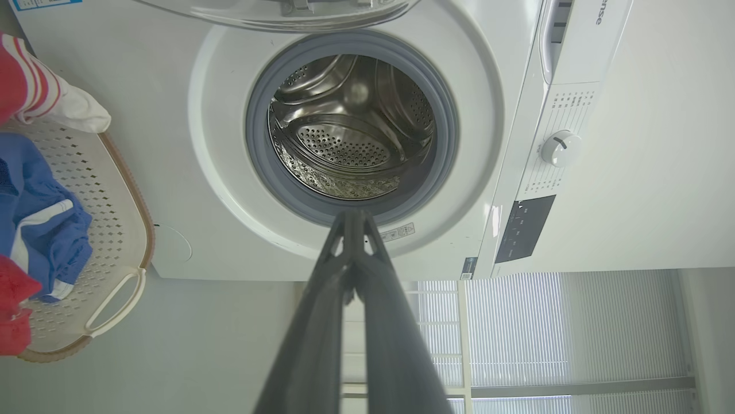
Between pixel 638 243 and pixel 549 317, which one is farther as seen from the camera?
pixel 549 317

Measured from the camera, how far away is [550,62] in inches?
14.94

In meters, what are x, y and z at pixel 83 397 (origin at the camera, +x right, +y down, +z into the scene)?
(-0.505, 0.358, 0.469)

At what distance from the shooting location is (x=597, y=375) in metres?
1.863

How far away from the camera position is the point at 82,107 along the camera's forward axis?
344 millimetres

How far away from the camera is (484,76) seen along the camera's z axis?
39.8 centimetres

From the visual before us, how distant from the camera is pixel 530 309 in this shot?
2.028m

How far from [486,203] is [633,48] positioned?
1.005 feet

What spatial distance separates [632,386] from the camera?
1698 millimetres

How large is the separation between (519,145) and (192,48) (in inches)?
19.79

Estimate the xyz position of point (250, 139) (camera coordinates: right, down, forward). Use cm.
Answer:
(-18.6, -9.7, 46.1)

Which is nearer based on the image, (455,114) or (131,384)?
(455,114)

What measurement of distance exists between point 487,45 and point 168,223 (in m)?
0.629

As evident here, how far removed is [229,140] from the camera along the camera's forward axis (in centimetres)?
46.5

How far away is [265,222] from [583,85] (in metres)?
0.583

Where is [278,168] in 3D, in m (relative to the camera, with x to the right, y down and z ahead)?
(-0.155, -0.055, 0.512)

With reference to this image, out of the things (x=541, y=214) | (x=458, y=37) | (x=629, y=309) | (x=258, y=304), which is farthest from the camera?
(x=629, y=309)

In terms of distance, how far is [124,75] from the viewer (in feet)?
1.293

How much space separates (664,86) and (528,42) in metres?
0.257

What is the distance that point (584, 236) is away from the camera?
1.908ft

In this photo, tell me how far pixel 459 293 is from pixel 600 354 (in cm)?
107.0

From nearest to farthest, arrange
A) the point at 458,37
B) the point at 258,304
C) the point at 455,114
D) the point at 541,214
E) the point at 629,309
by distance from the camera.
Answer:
the point at 458,37 < the point at 455,114 < the point at 541,214 < the point at 258,304 < the point at 629,309

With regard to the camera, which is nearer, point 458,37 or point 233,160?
point 458,37
